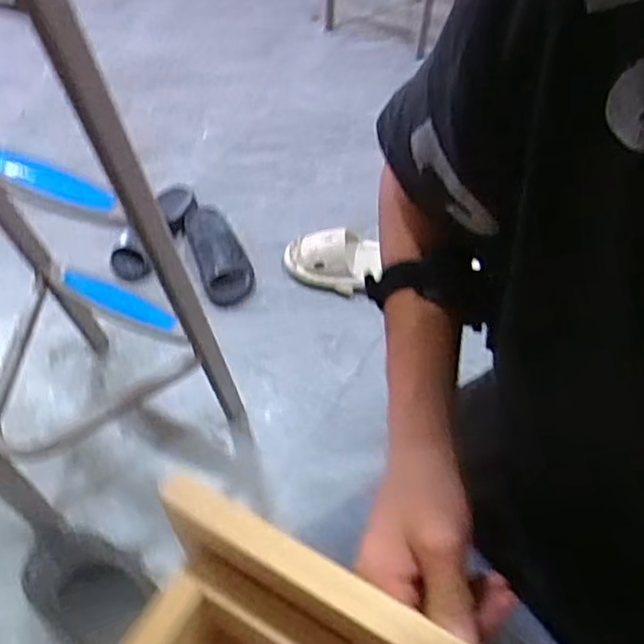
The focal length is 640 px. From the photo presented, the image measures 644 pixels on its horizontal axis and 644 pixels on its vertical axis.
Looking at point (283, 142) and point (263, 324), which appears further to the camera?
point (283, 142)

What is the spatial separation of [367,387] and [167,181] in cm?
71.0

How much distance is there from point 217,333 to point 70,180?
51.3 cm

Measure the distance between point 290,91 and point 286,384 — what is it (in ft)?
2.783

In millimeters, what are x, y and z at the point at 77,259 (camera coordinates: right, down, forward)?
(-533, -137, 1379)

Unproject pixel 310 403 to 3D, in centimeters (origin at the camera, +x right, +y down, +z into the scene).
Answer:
(-2.0, 14.9, 117.0)

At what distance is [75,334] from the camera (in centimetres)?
122.0

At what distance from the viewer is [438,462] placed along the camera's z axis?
36.4 cm

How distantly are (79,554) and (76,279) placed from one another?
16.15 inches

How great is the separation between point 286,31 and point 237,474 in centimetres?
128.2

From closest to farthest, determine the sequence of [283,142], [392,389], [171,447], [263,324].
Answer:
[392,389]
[171,447]
[263,324]
[283,142]

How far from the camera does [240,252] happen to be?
4.186 ft

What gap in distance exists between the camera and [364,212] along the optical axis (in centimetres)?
138.7

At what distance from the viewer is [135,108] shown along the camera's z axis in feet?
5.193

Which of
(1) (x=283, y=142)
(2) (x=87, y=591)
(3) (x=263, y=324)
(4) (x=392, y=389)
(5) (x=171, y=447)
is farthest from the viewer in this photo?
(1) (x=283, y=142)

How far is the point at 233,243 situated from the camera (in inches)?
50.42

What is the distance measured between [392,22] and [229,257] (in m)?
1.008

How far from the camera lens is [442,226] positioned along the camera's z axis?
390 mm

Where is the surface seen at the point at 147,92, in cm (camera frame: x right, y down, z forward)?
(-45.0, -59.3, 162.1)

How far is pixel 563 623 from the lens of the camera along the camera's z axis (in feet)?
1.431

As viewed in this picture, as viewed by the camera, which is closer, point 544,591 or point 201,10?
point 544,591

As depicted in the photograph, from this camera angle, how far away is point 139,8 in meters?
1.880
